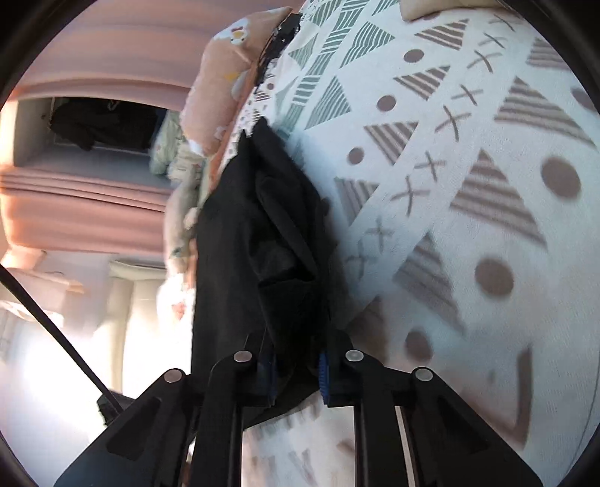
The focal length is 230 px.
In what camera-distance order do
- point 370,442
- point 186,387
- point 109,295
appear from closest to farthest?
1. point 370,442
2. point 186,387
3. point 109,295

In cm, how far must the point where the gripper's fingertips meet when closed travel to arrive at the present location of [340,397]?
6.6

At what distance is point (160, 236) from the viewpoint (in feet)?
4.736

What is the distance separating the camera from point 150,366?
1.078 m

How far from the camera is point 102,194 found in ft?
3.539

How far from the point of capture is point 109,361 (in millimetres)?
964

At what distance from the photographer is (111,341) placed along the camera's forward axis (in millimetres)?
1073

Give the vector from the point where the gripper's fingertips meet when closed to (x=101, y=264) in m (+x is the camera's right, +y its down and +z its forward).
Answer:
(-1.552, 0.062, 1.279)

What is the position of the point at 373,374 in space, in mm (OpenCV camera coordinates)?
(25, 40, 67)

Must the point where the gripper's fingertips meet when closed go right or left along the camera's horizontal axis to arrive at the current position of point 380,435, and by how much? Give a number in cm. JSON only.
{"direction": "right", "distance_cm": 2.0}

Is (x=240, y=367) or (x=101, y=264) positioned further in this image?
(x=101, y=264)

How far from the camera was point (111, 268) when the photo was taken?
1.441 meters

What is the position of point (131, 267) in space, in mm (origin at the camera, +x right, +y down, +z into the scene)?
(-1276, 121, 1498)

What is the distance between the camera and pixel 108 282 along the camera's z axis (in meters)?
1.391

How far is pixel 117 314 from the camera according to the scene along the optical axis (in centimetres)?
124.1

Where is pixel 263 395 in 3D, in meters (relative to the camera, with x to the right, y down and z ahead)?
(-0.011, 0.045, 0.064)

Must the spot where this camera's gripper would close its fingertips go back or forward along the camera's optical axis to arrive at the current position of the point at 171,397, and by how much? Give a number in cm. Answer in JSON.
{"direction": "back", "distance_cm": 7.4}

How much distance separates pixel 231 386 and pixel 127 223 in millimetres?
1679

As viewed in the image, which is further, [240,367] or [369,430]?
[240,367]

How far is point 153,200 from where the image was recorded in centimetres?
125.8

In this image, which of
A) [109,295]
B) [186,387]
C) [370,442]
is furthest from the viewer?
[109,295]

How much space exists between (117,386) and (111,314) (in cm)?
53.6

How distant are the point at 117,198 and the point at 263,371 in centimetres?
158.0

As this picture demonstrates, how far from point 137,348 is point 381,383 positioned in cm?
157.6

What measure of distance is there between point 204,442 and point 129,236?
1760mm

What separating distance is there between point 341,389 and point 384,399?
0.015m

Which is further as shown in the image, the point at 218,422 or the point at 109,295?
the point at 109,295
